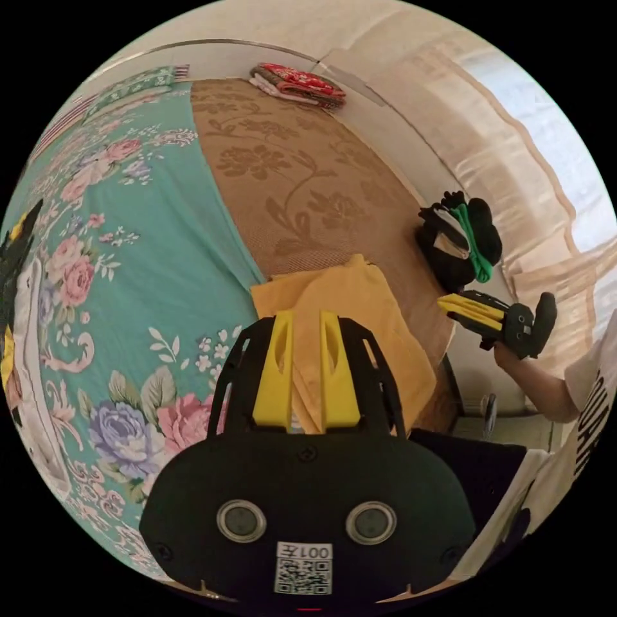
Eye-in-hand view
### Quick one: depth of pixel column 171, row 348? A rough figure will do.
around 167 millimetres

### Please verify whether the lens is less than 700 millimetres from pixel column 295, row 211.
yes

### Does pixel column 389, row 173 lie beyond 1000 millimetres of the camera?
no

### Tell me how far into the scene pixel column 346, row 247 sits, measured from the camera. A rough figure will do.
around 336 millimetres

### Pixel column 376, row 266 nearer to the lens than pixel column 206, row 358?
no

